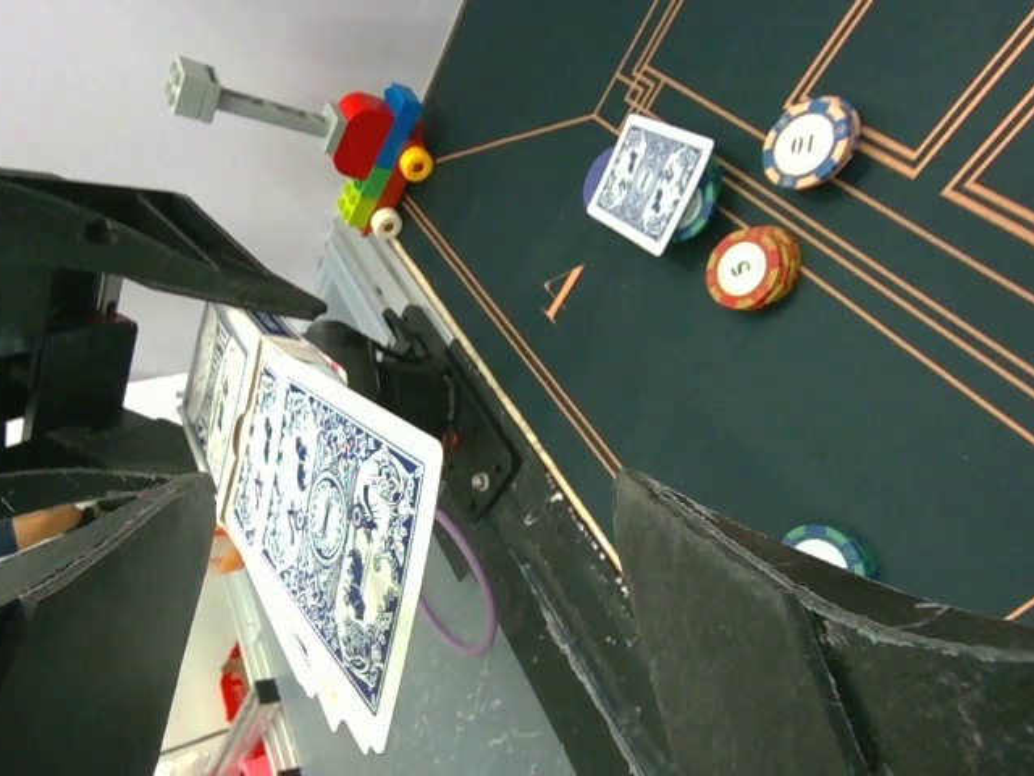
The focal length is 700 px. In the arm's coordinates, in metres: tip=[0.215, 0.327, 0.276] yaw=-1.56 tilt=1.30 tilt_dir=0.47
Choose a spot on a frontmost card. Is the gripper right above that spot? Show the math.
Frontmost card: at (656, 165)
Going straight down, the gripper lands at: (406, 521)
Gap right in the image ≈ -0.099 m, ignoring height (the point only appears right of the landing spot because of the viewpoint)
Gap up in the image ≈ 0.210 m
Image right, in the arm's axes = (cos(yaw), sin(yaw)) = (cos(-1.56), sin(-1.56)) = (0.011, -1.000)
Image up, in the arm's axes = (-sin(yaw), cos(yaw)) = (1.000, 0.011)
Move = gap right · image right + gap up · image up = -0.099 · (0.011, -1.000) + 0.210 · (1.000, 0.011) = (0.209, 0.101) m
Target = tip + move = (0.215, 0.327) + (0.209, 0.101) = (0.424, 0.428) m
Length of the move = √(0.209² + 0.101²) = 0.232 m
Lined up (within 0.02 m)? 0.232 ≥ 0.02, so no
